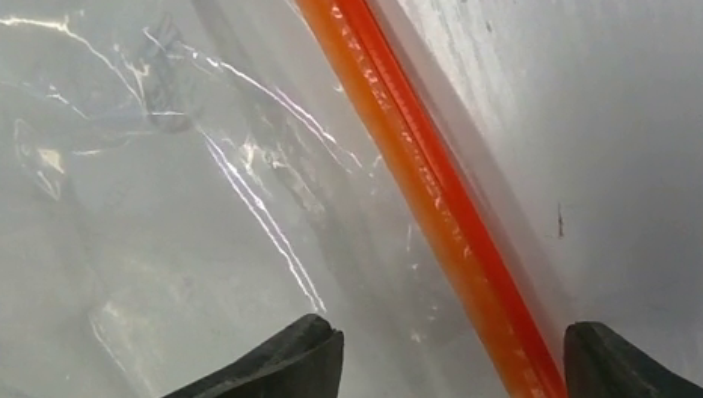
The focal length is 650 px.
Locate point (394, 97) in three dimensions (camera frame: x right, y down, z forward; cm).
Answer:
(1.0, -2.3, 15.0)

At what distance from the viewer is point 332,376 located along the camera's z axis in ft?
0.462

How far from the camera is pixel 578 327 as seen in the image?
12.8 centimetres

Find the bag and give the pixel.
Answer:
(98, 187)

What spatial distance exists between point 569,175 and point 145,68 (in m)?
0.115

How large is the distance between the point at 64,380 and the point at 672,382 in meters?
0.219

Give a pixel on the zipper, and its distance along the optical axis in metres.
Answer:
[430, 172], 0.151 metres

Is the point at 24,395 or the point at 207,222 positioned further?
the point at 24,395

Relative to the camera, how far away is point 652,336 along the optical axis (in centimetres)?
14.2

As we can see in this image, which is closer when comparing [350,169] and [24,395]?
[350,169]

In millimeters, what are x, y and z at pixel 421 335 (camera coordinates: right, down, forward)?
(19, 36, 169)

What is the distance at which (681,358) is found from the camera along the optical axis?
5.54 inches

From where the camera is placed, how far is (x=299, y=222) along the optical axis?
17.6 centimetres

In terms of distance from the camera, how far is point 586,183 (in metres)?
0.140

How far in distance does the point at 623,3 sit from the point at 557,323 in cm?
7.5

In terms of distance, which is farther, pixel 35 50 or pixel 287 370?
pixel 35 50

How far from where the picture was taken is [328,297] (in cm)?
17.9

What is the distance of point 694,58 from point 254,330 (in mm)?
139

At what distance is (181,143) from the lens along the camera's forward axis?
187mm
